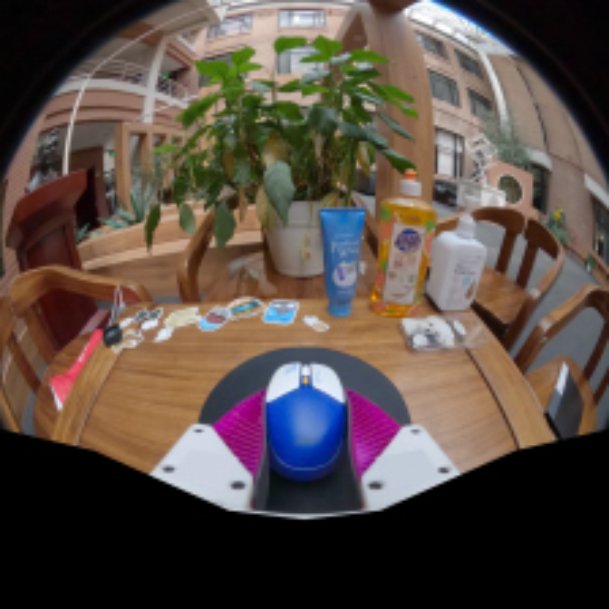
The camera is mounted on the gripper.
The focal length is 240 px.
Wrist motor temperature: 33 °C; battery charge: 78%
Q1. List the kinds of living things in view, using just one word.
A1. Plants

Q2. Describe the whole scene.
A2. A wooden table with wooden chairs around it stands in a courtyard-like space surrounded by brick buildings. On the table are a blue and white computer mouse on a round black mat, some stickers, a blue tube and two bottles. A large leafy plant in a white pot is behind the table.

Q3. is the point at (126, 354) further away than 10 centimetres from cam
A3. Yes

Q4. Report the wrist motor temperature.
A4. The wrist motor temperature is 33 °C.

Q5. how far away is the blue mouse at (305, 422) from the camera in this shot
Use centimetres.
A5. I'd say 12.2 centimetres.

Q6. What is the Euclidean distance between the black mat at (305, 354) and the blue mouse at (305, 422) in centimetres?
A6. It's about 16.7 centimetres.

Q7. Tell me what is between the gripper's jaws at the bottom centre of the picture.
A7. It is a blue and white computer mouse.

